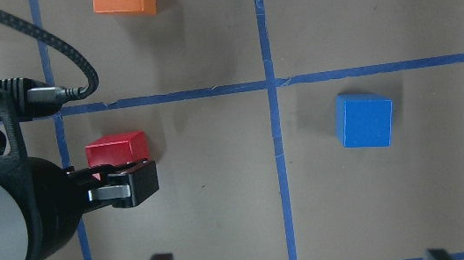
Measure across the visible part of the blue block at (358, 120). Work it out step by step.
Actual size ≈ 5.6 cm
Opposite edges: (336, 120), (391, 120)
Size in pixels = 391 - 336 = 55 px
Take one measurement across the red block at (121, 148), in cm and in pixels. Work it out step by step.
Actual size ≈ 6.3 cm
Opposite edges: (87, 154), (147, 144)
Size in pixels = √((147 - 87)² + (154 - 144)²) = 61 px
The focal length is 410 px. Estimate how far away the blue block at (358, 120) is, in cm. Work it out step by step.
Distance = focal length · actual size / size in pixels = 410 · 5.6 / 55 = 41.7 cm
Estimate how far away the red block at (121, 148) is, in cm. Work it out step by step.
Distance = focal length · actual size / size in pixels = 410 · 6.3 / 61 = 42.3 cm
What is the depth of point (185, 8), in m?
0.446
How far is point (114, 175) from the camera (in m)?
0.318
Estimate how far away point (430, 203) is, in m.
0.483
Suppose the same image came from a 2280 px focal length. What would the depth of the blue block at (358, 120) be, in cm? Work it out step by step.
Distance = focal length · actual size / size in pixels = 2280 · 5.6 / 55 = 232.1 cm
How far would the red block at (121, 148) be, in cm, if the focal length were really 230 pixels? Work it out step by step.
Distance = focal length · actual size / size in pixels = 230 · 6.3 / 61 = 23.8 cm
